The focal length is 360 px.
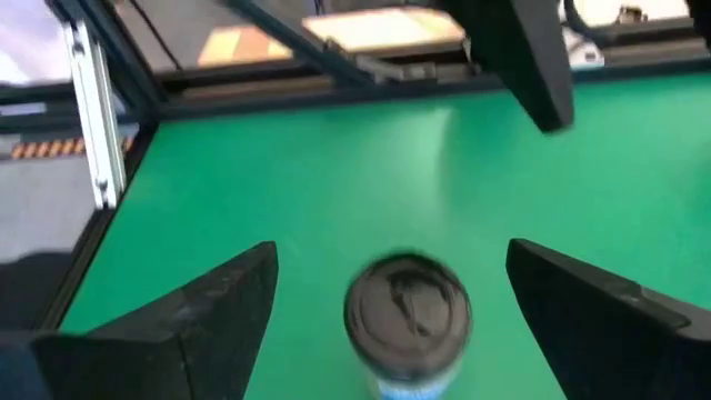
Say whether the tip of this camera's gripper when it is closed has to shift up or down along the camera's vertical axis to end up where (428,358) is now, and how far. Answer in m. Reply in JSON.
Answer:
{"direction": "down", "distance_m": 0.031}

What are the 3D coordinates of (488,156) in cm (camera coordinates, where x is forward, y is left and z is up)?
(28.7, -10.7, 3.3)

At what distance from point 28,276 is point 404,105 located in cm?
33.1

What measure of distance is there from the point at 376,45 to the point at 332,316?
0.269 m

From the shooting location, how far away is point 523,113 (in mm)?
311

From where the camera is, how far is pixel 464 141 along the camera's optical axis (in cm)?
29.9

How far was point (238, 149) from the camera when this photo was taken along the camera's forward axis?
32.3 centimetres

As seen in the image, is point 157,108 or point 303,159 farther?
point 157,108

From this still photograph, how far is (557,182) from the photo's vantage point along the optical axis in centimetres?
26.4

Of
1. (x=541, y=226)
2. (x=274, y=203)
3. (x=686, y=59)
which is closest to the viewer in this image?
(x=541, y=226)

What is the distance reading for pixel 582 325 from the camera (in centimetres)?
7.6

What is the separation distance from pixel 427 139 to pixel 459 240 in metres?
0.099

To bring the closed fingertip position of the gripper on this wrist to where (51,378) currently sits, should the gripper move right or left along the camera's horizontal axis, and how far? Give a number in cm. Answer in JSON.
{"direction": "left", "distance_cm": 4.2}

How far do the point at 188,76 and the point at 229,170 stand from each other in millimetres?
136

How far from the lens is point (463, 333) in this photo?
0.373ft

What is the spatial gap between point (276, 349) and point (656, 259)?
0.793 feet

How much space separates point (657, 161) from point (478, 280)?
17.2 cm

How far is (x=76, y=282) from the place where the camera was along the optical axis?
257mm

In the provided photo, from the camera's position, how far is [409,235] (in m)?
0.253

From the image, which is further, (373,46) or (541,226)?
(373,46)

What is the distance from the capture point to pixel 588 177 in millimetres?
265

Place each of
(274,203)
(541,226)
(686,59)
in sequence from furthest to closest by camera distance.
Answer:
1. (686,59)
2. (274,203)
3. (541,226)

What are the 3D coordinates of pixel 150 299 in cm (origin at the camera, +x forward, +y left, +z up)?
(24.4, 13.9, -6.9)

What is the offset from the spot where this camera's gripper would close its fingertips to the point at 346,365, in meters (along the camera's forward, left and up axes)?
(0.097, 0.015, -0.077)

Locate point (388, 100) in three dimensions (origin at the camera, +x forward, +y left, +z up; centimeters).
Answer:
(34.1, -3.3, 9.2)

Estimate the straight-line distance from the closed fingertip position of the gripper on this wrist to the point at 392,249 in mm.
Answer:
140
